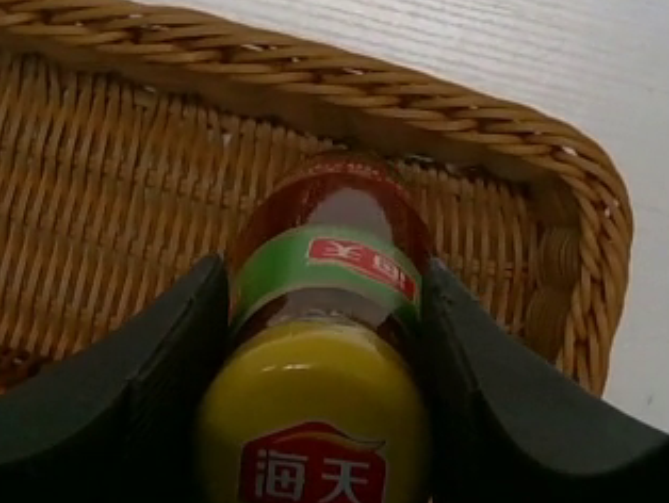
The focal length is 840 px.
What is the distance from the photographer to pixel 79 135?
1.021 feet

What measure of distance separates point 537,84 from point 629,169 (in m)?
0.05

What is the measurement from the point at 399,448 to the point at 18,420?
47 mm

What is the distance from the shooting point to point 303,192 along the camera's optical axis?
16.2 centimetres

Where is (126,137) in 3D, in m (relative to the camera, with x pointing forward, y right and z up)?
(0.311, -0.077, 0.043)

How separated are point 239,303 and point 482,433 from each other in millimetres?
63

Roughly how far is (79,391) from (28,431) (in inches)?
0.52

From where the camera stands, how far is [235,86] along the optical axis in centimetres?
26.5

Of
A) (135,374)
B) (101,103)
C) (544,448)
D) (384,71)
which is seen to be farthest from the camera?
(101,103)

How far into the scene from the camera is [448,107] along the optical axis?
254 millimetres

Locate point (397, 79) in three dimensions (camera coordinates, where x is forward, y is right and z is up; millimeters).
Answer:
(254, 19, 53)

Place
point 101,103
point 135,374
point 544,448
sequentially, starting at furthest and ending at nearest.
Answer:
point 101,103 > point 135,374 > point 544,448

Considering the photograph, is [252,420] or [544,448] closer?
[544,448]

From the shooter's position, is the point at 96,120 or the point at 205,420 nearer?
the point at 205,420

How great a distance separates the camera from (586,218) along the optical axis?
256mm

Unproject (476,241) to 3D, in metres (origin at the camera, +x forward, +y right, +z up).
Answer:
(0.309, 0.053, 0.004)

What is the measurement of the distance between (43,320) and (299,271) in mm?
217

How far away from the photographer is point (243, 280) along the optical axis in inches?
5.53

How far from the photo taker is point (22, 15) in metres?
0.26

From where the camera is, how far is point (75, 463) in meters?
0.07

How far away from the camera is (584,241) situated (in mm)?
257

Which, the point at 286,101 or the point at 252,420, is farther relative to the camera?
the point at 286,101
